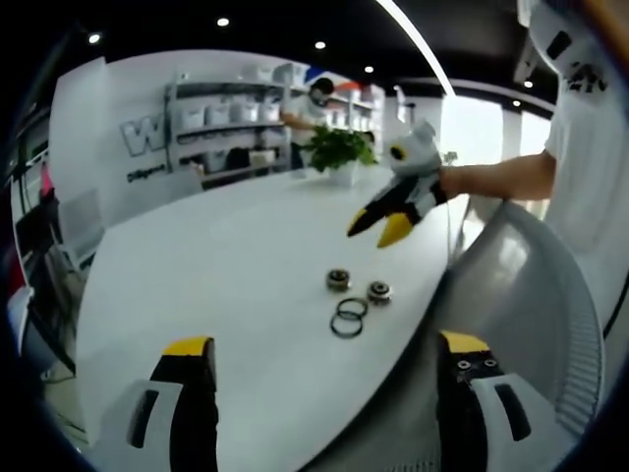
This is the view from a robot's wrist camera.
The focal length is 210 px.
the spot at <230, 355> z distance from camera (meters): 0.2
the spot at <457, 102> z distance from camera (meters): 3.4
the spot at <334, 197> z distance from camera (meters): 0.8
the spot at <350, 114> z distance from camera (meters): 3.3
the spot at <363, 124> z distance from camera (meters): 3.9
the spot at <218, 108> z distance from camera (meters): 1.7
